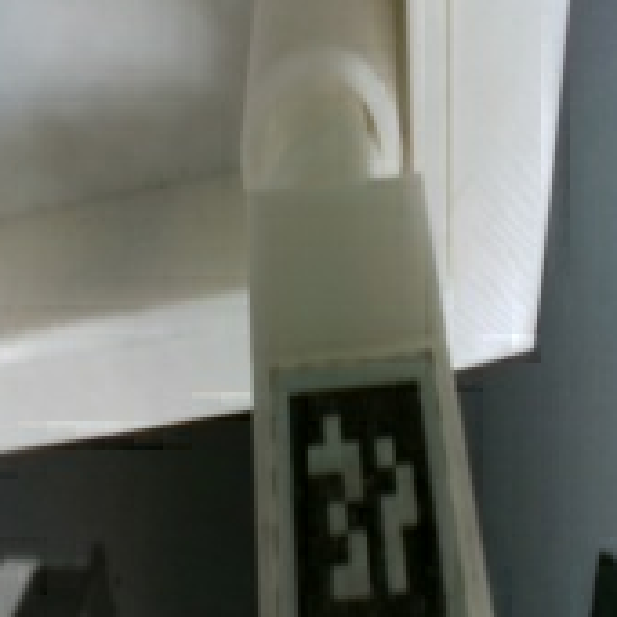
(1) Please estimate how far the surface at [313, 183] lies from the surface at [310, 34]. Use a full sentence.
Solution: From the surface at [313, 183] to the surface at [310, 34] it is 0.7 inches.
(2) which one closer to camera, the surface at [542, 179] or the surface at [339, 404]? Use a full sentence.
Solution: When the surface at [542, 179] and the surface at [339, 404] are compared by distance to the camera, the closer is the surface at [339, 404].
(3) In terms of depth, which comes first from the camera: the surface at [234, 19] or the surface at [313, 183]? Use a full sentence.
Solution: Comparing the surface at [234, 19] and the surface at [313, 183], the smaller distance from the camera belongs to the surface at [313, 183].
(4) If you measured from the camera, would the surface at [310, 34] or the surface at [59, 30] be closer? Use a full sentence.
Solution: Depth-wise, of the surface at [310, 34] and the surface at [59, 30], the nearer is the surface at [310, 34].
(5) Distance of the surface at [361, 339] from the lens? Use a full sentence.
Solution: Relative to the camera, the surface at [361, 339] sits at a depth of 3.5 inches.
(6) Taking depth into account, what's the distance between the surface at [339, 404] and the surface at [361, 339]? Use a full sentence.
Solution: The real-world distance between the surface at [339, 404] and the surface at [361, 339] is approximately 0.3 inches.
